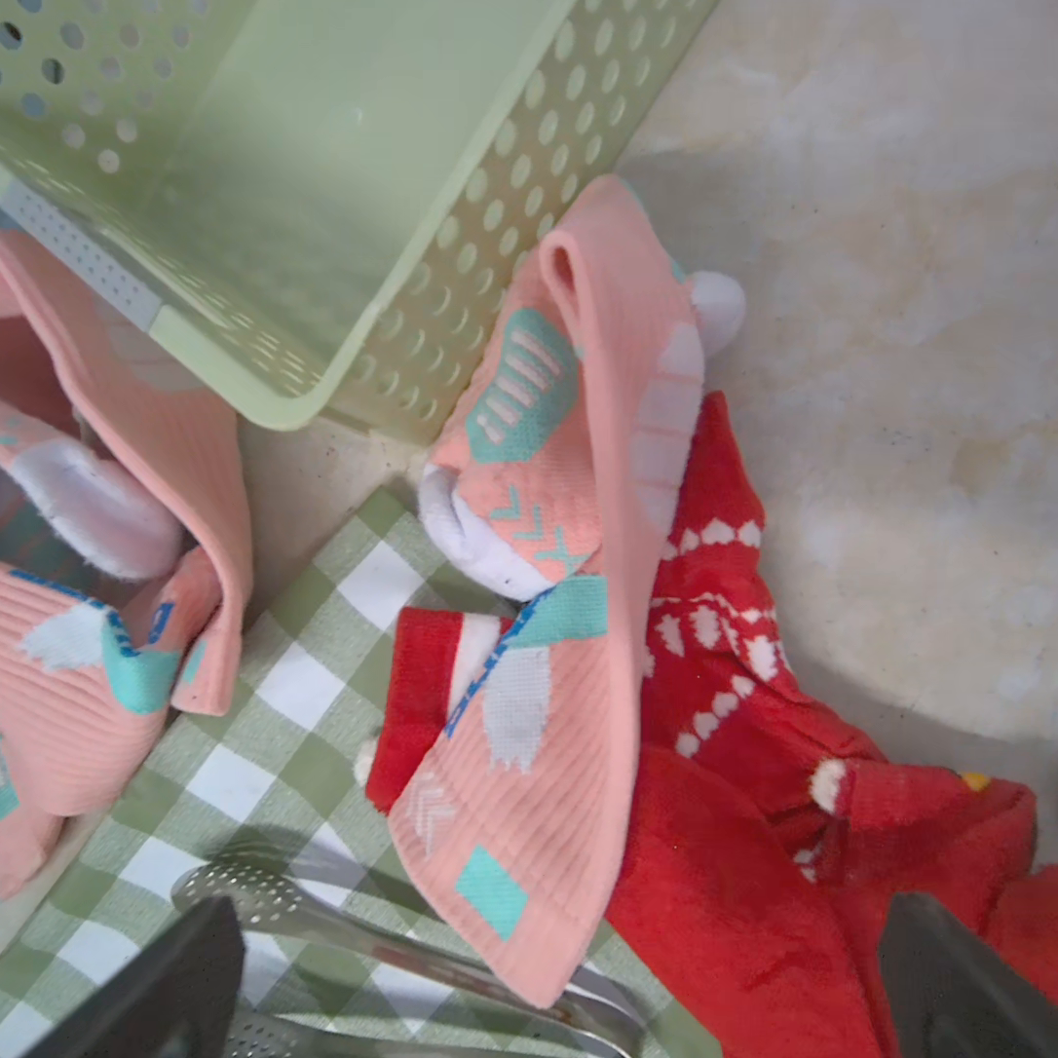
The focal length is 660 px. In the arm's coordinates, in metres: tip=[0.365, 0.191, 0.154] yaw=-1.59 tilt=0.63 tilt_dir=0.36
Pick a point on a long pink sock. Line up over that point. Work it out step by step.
Long pink sock: pixel (534, 725)
Where the gripper would land: (654, 772)
Gap right in the image ≈ -0.037 m
Gap up in the image ≈ 0.009 m
Image right, in the arm's axes = (cos(yaw), sin(yaw)) = (cos(-1.59), sin(-1.59)) = (-0.019, -1.000)
Image up, in the arm's axes = (-sin(yaw), cos(yaw)) = (1.000, -0.019)
Move = gap right × image right + gap up × image up = -0.037 × (-0.019, -1.000) + 0.009 × (1.000, -0.019) = (0.010, 0.037) m
Goal = tip + move = (0.365, 0.191) + (0.010, 0.037) = (0.375, 0.228) m
Length of the move = √(0.010² + 0.037²) = 0.038 m
Lined up to begin with (within 0.02 m)? 0.038 ≥ 0.02, so no
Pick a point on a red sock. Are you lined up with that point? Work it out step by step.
Red sock: pixel (758, 907)
Where the gripper would land: (654, 772)
Gap right in the image ≈ 0.028 m
Gap up in the image ≈ -0.029 m
Image right, in the arm's axes = (cos(yaw), sin(yaw)) = (cos(-1.59), sin(-1.59)) = (-0.019, -1.000)
Image up, in the arm's axes = (-sin(yaw), cos(yaw)) = (1.000, -0.019)
Move = gap right × image right + gap up × image up = 0.028 × (-0.019, -1.000) + (-0.029) × (1.000, -0.019) = (-0.030, -0.027) m
Goal = tip + move = (0.365, 0.191) + (-0.030, -0.027) = (0.335, 0.164) m
Length of the move = √((-0.030)² + (-0.027)²) = 0.040 m
Lined up (within 0.02 m)? 0.040 ≥ 0.02, so no
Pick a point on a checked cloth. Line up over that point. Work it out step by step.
Checked cloth: pixel (272, 683)
Where the gripper would land: (654, 772)
Gap right in the image ≈ -0.144 m
Gap up in the image ≈ 0.016 m
Image right, in the arm's axes = (cos(yaw), sin(yaw)) = (cos(-1.59), sin(-1.59)) = (-0.019, -1.000)
Image up, in the arm's axes = (-sin(yaw), cos(yaw)) = (1.000, -0.019)
Move = gap right × image right + gap up × image up = -0.144 × (-0.019, -1.000) + 0.016 × (1.000, -0.019) = (0.019, 0.144) m
Goal = tip + move = (0.365, 0.191) + (0.019, 0.144) = (0.384, 0.335) m
Length of the move = √(0.019² + 0.144²) = 0.145 m
Lined up to begin with (within 0.02 m)? 0.145 ≥ 0.02, so no
